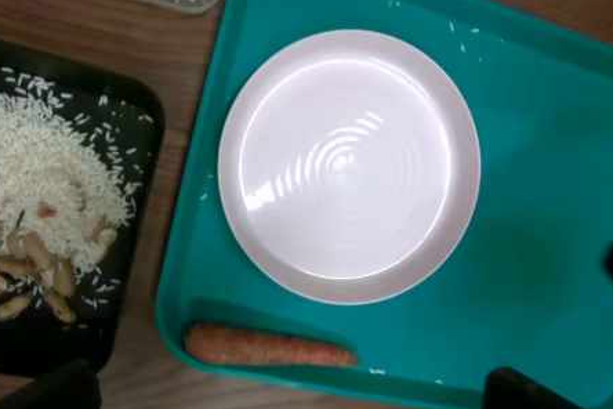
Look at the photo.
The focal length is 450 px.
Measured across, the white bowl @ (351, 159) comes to 7 inches.
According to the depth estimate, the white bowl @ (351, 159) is 13 inches from the camera.
